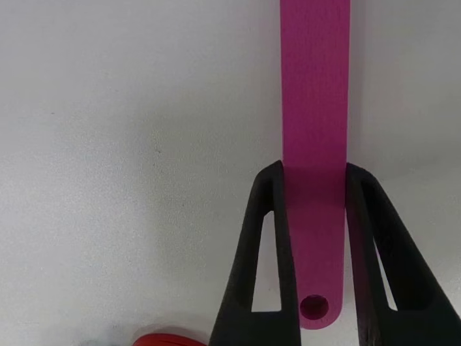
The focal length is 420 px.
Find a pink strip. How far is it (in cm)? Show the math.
Position in the image: (313, 177)
Opposite edges: (283, 146), (346, 146)
Apparent size = 346 - 283 = 63 px
Actual size ~ 1.6 cm
Depth = focal length * actual size / apparent size = 420 * 1.6 / 63 = 10.7 cm
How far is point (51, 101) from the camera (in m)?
0.123
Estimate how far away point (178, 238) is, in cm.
13.5
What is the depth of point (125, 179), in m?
0.130
